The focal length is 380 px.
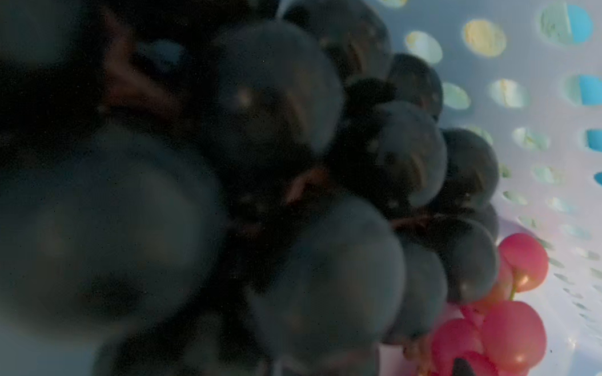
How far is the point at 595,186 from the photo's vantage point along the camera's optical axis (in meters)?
0.08

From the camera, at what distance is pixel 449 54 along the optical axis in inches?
3.04

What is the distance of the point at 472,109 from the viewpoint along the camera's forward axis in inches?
3.44

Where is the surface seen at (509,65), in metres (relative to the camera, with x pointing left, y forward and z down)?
(-0.042, 0.070, -0.023)

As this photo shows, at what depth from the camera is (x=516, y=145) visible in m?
0.09

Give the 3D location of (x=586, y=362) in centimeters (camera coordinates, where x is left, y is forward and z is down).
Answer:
(-16.9, 20.0, 9.9)

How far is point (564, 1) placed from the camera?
0.05 meters

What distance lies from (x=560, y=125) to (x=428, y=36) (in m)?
0.04

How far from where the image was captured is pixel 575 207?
0.310ft

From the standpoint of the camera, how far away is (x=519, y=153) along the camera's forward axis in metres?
0.09

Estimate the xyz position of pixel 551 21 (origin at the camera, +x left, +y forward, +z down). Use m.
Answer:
(-0.043, 0.056, -0.027)

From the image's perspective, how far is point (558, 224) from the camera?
4.22 inches

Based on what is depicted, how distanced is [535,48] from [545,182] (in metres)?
0.04

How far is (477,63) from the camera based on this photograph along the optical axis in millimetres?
75
